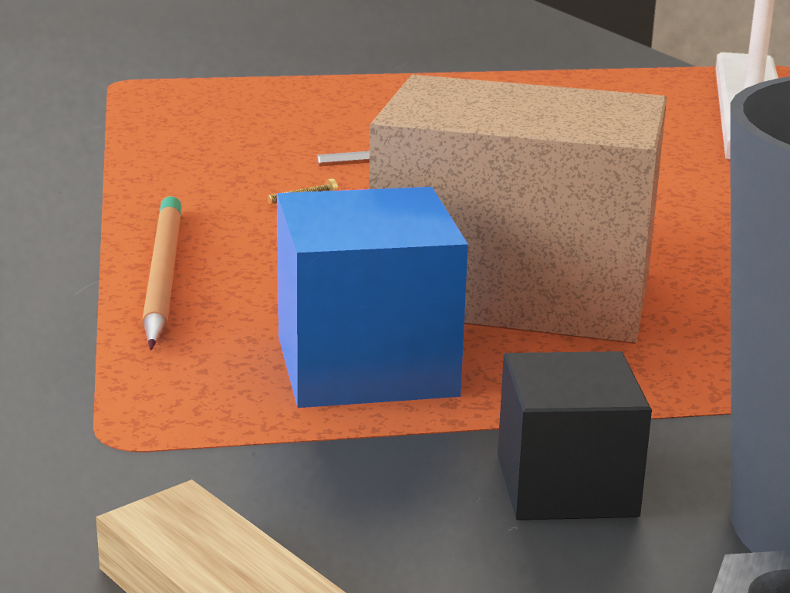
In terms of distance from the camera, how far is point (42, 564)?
352mm

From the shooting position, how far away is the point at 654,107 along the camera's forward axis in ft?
1.593

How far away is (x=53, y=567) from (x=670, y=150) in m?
0.401

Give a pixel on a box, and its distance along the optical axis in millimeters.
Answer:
(535, 195), 460 millimeters

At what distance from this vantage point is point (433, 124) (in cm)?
46.2

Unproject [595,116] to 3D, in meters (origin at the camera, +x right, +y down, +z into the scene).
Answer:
(0.066, -0.059, 0.474)

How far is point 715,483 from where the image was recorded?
0.394 metres

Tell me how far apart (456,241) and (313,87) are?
13.64 inches

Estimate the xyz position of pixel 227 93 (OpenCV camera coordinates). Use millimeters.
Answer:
(-85, -104, 732)

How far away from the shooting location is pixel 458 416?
1.395 feet

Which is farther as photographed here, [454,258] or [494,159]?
[494,159]

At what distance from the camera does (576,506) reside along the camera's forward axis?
37.4 cm

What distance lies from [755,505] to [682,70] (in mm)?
478

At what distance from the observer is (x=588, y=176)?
45.4 centimetres

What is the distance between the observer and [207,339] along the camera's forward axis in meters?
0.469

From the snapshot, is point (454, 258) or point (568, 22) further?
point (568, 22)

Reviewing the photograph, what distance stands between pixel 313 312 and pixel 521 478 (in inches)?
3.32

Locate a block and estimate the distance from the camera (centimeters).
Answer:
(370, 296), 41.7 centimeters

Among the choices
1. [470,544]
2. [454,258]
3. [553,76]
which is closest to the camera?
[470,544]
